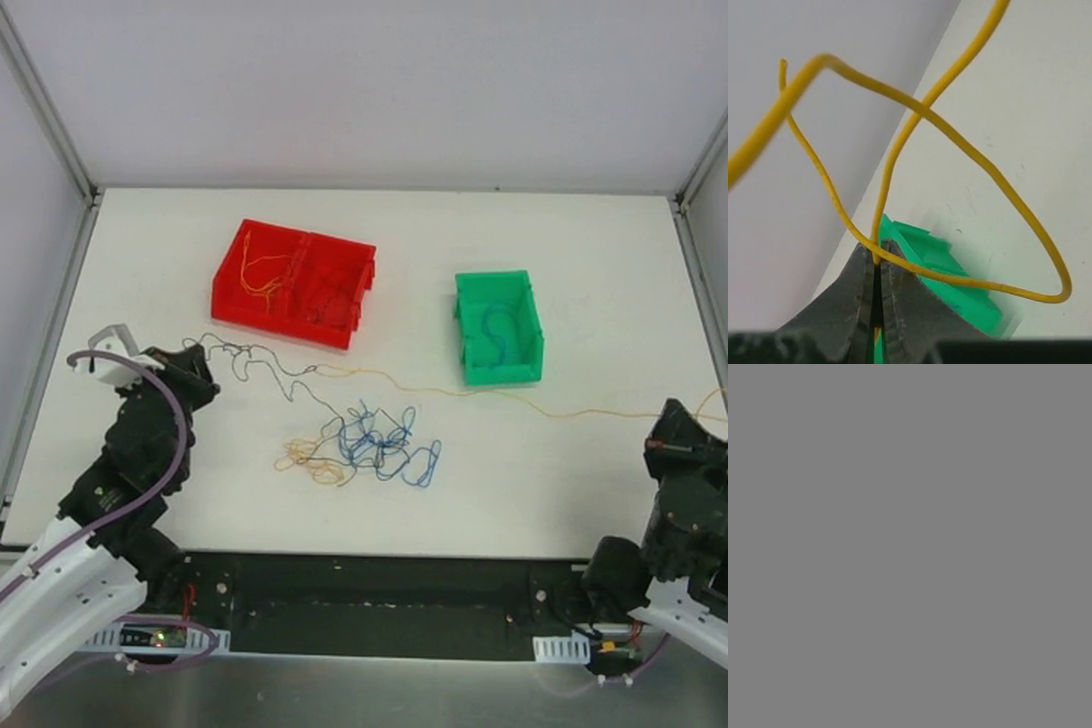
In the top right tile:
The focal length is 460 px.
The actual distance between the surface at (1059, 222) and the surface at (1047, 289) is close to 0.06 m.
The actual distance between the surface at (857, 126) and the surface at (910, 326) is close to 0.69 m.
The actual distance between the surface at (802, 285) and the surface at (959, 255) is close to 0.44 m.
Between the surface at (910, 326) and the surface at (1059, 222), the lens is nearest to the surface at (910, 326).
